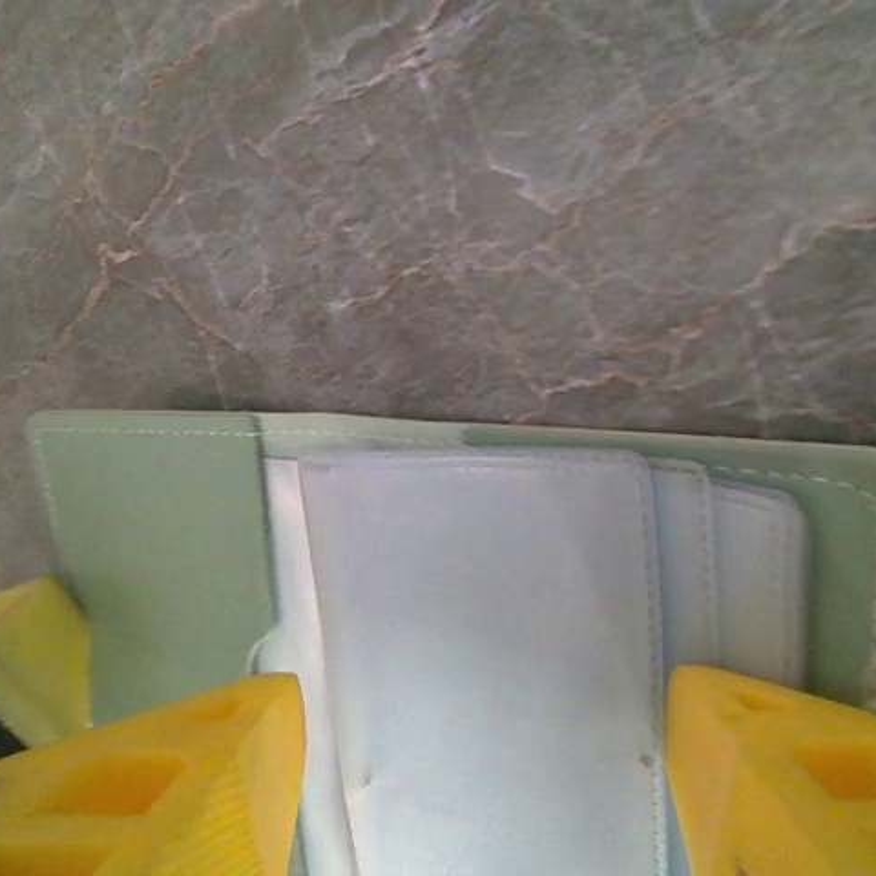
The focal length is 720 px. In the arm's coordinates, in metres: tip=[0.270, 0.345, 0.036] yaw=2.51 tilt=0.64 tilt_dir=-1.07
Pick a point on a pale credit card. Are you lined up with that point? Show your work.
Pale credit card: at (473, 621)
Spot straight below the gripper: (521, 667)
Error right in the image ≈ -0.007 m
Error up in the image ≈ 0.006 m
Image right, in the arm's axes = (cos(yaw), sin(yaw)) = (cos(2.51), sin(2.51)) = (-0.807, 0.590)
Image up, in the arm's axes = (-sin(yaw), cos(yaw)) = (-0.590, -0.807)
Move = error right × image right + error up × image up = -0.007 × (-0.807, 0.590) + 0.006 × (-0.590, -0.807) = (0.002, -0.009) m
Goal = tip + move = (0.270, 0.345) + (0.002, -0.009) = (0.272, 0.336) m
Distance to move = √(0.002² + (-0.009)²) = 0.009 m
Lined up (within 0.02 m)? 0.009 < 0.02, so yes
